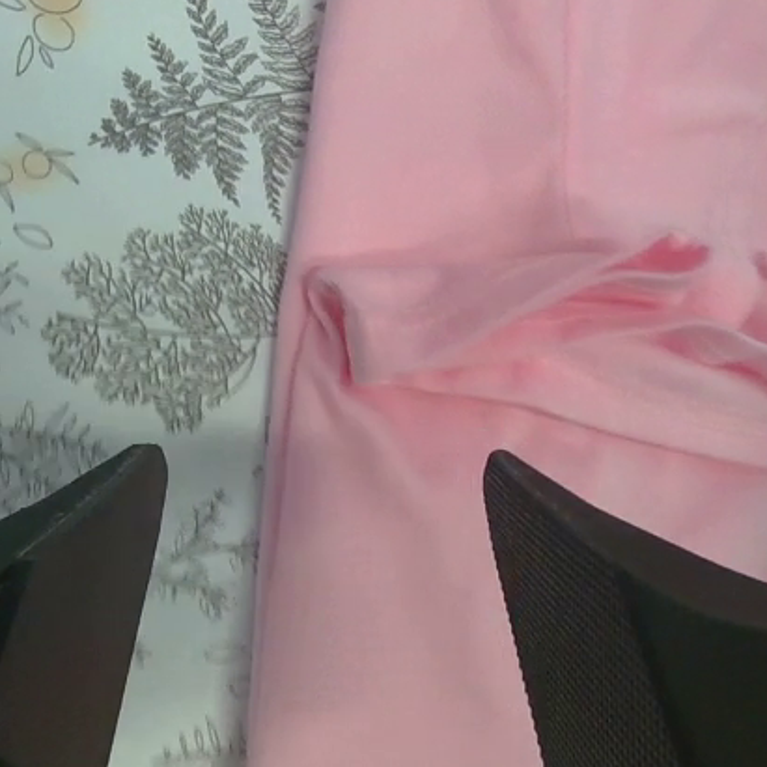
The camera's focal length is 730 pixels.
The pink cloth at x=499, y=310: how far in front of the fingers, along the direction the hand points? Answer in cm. Close to 5.5 centimeters.
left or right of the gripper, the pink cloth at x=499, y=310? Confirmed: right.
